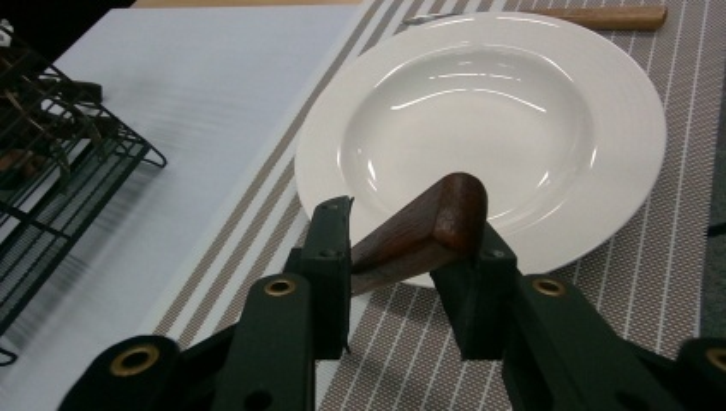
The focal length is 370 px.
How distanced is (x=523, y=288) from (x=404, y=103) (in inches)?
8.98

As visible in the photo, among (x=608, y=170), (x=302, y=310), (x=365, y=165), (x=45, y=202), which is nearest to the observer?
(x=302, y=310)

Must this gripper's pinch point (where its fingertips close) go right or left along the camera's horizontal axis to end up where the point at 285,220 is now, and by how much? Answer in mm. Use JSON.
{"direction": "left", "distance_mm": 65}

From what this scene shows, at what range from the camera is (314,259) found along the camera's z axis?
7.6 centimetres

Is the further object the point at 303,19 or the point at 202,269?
the point at 303,19

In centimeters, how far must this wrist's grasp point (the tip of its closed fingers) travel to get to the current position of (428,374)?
11.6

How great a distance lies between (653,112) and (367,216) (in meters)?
0.16

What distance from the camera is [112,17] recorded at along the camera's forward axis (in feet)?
1.94

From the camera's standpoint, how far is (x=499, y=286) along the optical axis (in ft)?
0.24

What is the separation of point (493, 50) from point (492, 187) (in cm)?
10.4

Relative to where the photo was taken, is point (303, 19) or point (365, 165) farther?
point (303, 19)

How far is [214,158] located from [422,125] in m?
0.19

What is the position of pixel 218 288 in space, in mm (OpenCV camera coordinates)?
(-100, 58, 260)

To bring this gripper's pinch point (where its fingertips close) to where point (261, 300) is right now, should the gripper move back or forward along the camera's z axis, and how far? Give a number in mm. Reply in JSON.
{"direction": "back", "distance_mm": 45}

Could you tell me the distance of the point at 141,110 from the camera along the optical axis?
16.39 inches

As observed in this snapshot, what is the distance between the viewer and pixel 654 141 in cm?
18.6

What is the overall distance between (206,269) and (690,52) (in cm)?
36.5

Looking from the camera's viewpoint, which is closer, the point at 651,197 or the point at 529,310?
the point at 529,310

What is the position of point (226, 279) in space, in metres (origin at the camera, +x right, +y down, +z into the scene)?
(-0.095, 0.052, 0.262)

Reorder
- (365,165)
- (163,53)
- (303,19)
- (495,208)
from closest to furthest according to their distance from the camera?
(495,208) < (365,165) < (303,19) < (163,53)

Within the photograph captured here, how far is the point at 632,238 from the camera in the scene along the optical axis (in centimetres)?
19.8

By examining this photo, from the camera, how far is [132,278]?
291 mm

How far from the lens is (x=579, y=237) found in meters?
0.17

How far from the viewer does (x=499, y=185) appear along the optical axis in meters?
0.23

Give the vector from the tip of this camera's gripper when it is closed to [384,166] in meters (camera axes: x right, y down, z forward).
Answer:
(0.007, -0.036, 0.147)

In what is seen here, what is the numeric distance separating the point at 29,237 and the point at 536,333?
45.1 centimetres

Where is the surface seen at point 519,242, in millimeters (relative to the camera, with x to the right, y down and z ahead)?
(79, 18, 186)
